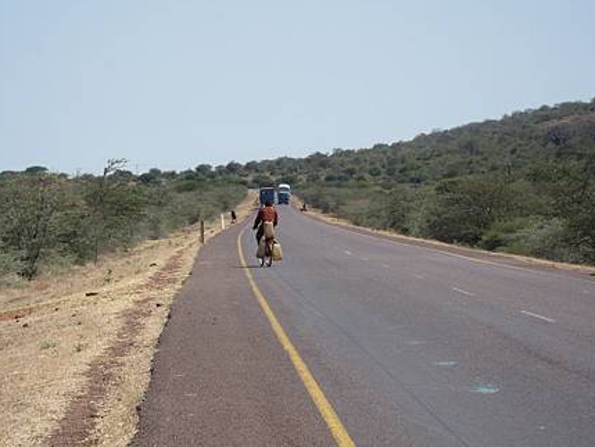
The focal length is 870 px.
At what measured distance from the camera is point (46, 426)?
8396 mm

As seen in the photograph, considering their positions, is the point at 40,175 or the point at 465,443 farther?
the point at 40,175

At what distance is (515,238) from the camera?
155 feet

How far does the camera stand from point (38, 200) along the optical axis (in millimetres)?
36855

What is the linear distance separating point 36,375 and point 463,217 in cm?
4896

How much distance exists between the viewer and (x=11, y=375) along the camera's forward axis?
454 inches

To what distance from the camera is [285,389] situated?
9.42 meters

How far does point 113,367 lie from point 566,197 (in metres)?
36.1

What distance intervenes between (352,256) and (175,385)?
24123mm

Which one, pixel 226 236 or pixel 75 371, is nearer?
pixel 75 371

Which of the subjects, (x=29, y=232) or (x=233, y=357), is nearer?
(x=233, y=357)

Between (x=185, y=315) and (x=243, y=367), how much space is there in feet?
18.6

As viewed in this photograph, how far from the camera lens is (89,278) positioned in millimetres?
30518

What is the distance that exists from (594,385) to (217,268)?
19.5 meters

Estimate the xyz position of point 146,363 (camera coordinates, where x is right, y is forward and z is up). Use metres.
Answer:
(-2.02, 11.57, -1.87)

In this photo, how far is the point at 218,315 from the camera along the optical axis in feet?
52.8

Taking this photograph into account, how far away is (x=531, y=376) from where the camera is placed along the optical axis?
1010 cm

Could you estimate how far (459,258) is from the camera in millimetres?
33963

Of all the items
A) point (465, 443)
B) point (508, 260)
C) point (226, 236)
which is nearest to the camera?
point (465, 443)

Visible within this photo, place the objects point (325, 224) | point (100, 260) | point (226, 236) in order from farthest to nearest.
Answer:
point (325, 224) > point (226, 236) > point (100, 260)

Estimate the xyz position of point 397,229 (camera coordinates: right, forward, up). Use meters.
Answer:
(8.43, 74.45, -0.54)

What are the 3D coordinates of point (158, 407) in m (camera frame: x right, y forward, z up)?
(-1.40, 8.74, -1.86)

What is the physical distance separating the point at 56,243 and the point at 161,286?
647 inches
